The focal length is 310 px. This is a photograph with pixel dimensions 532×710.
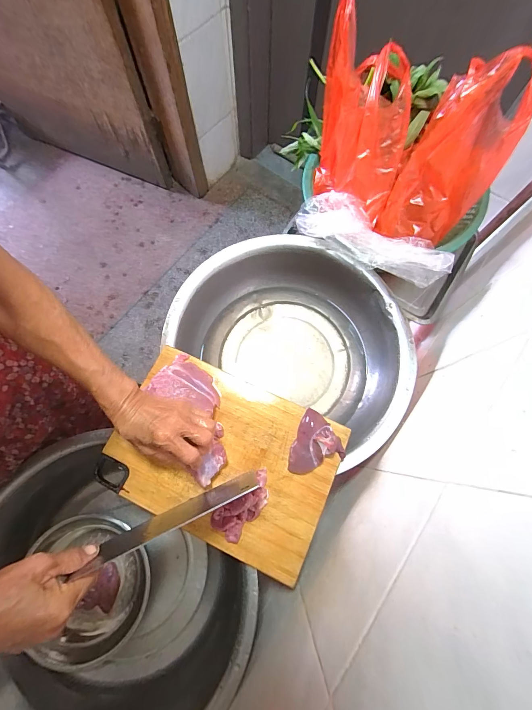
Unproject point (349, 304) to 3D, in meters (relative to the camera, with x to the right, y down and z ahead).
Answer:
(0.172, -0.103, 0.638)

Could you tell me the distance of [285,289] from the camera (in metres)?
0.663

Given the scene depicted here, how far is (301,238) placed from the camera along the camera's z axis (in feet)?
1.925

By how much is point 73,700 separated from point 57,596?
35.0cm

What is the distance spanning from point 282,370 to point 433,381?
0.274 metres

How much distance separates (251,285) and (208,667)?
2.158ft

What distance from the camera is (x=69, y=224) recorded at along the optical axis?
4.535ft

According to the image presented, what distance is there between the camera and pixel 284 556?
42.4cm

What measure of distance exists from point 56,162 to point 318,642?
1.987 meters

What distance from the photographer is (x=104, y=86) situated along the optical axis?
1104 mm

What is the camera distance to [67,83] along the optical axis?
113.5cm

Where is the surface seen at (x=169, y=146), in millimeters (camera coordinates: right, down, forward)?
(-383, -830, 1233)

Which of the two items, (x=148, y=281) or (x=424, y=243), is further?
(x=148, y=281)

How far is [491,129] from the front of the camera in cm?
46.5

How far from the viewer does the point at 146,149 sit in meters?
1.263

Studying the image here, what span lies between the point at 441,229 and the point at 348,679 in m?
0.658

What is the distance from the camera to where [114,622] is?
1.619 ft

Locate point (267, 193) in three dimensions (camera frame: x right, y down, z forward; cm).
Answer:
(0.8, -73.4, 141.2)

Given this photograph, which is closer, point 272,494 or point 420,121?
point 272,494

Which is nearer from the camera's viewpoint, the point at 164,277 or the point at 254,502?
the point at 254,502

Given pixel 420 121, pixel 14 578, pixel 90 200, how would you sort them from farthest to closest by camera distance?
1. pixel 90 200
2. pixel 420 121
3. pixel 14 578

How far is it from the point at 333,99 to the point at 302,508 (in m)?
0.661

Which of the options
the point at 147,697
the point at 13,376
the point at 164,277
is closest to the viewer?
the point at 13,376
